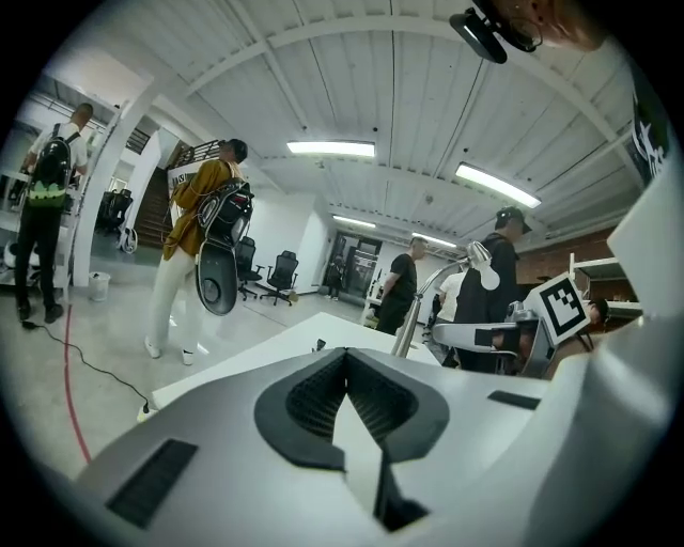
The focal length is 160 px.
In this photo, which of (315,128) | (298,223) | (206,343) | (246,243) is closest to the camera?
(206,343)

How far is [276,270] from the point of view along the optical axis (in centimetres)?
342.9

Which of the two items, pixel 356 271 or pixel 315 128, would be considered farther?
pixel 356 271

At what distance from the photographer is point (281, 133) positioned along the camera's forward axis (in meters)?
2.002

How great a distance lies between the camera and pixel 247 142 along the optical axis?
2.292 meters

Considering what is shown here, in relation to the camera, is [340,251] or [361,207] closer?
[361,207]

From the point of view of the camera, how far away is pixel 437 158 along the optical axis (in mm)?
1775

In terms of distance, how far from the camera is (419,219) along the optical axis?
12.268 feet

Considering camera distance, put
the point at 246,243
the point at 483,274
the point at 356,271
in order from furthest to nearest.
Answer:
the point at 356,271, the point at 246,243, the point at 483,274

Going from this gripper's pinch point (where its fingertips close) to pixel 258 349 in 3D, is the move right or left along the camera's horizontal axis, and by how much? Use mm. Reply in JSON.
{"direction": "left", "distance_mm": 225}

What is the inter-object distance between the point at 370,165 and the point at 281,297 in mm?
3171

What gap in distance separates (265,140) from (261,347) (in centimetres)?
334.6

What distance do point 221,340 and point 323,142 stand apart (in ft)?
8.355

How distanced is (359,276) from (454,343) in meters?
4.725

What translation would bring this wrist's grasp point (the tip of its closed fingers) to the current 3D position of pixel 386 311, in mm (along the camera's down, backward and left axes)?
(357, -1517, -445)

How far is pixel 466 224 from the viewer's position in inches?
121.52

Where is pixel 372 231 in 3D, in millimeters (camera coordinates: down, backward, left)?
(-1228, -4690, -881)

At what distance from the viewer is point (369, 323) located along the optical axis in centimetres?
296.5

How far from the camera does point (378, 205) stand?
12.226 ft

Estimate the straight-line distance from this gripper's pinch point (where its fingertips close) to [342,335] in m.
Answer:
0.569

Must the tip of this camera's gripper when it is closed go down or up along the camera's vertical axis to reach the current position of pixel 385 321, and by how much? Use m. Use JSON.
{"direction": "down", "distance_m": 0.462}

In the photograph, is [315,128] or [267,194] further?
[267,194]

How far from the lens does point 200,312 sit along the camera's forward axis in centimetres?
168.6

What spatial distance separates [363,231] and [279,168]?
288.7cm

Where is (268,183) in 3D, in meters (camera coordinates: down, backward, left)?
(-2.384, -3.765, 1.980)

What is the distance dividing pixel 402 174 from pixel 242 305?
11.198 feet

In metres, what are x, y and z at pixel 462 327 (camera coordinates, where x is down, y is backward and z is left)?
(0.068, -0.165, -0.146)
